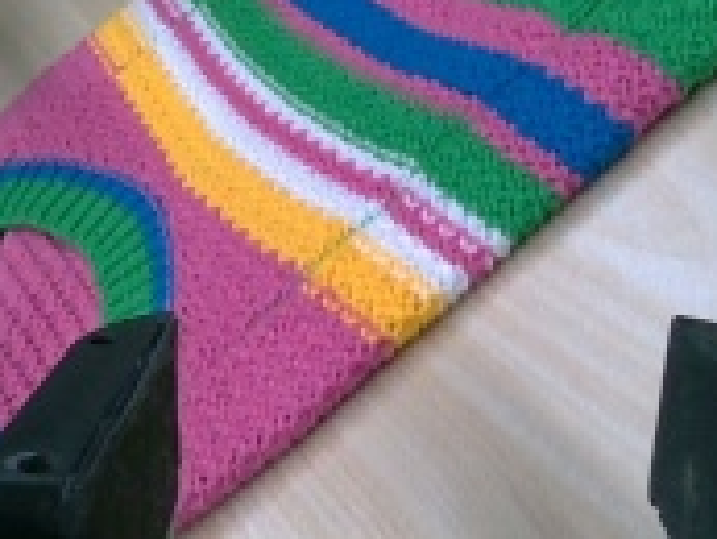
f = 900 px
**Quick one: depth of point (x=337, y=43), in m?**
0.231 m

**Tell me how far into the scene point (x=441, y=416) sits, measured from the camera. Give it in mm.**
170 mm

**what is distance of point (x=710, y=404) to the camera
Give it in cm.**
9.0 cm

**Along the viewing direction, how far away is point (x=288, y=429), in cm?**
17.4 cm

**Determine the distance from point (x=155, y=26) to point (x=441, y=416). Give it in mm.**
158 mm

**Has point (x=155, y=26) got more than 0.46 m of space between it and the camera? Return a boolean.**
False

